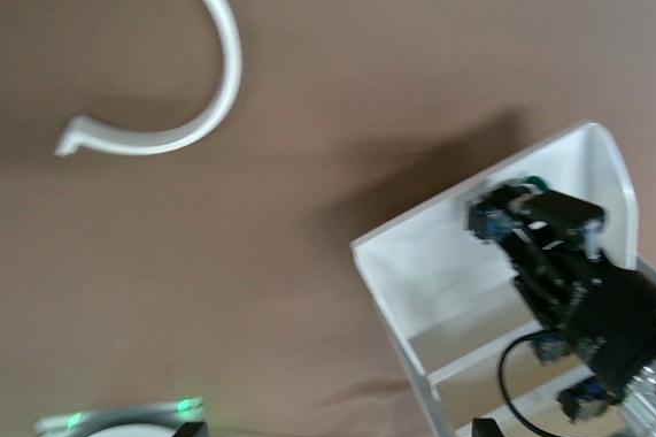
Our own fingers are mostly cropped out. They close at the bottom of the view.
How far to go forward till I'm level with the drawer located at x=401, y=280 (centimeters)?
30.8

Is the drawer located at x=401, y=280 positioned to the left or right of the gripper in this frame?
right

